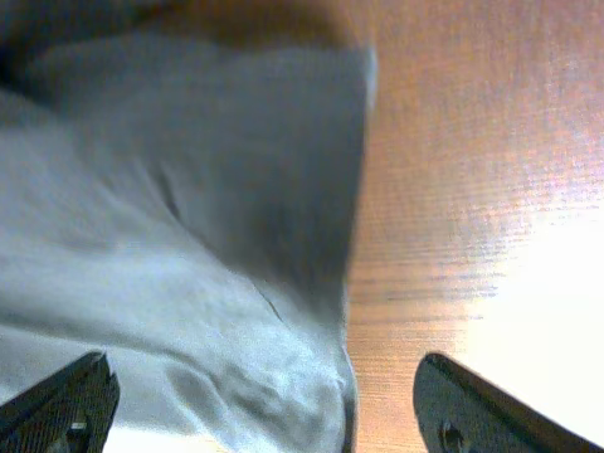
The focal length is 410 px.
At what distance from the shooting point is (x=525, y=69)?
0.475 feet

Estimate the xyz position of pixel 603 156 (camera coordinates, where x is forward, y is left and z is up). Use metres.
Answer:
(0.148, -0.102, 0.024)

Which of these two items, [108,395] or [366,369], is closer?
[108,395]

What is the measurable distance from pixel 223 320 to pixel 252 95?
108 millimetres

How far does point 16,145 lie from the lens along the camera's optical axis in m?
0.180

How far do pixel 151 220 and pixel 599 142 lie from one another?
0.578 feet

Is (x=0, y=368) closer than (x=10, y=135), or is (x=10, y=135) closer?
(x=10, y=135)

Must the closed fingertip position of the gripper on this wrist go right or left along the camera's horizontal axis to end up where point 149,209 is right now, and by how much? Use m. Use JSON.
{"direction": "left", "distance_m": 0.061}

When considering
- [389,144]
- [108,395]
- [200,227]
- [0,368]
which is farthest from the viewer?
[0,368]

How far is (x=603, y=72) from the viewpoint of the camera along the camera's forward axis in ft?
0.462

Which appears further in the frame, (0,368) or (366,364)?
(0,368)

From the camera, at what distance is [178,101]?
16.6 cm

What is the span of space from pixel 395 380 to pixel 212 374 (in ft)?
0.308

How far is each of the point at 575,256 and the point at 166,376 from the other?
20.0cm

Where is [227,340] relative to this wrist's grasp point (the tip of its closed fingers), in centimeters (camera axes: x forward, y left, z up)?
(11.0, 2.9, -2.3)

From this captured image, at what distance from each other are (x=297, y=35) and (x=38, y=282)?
18.8 centimetres

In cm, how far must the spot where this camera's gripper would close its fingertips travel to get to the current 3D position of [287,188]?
9.4

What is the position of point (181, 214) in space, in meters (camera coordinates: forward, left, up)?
(0.182, 0.055, 0.005)

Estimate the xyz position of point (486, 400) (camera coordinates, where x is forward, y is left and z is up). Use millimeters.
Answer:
(71, -31, -29)

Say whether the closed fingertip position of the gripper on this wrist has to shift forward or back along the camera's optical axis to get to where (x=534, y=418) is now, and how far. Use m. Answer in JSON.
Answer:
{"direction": "back", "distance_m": 0.028}

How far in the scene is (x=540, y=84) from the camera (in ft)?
0.477

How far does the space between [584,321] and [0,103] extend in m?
0.264

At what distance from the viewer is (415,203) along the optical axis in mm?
166

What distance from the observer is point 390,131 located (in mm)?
160

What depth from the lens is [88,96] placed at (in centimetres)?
16.9

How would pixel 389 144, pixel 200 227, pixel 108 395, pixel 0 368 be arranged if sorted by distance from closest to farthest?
1. pixel 108 395
2. pixel 389 144
3. pixel 200 227
4. pixel 0 368

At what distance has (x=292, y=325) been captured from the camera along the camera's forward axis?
0.194 m
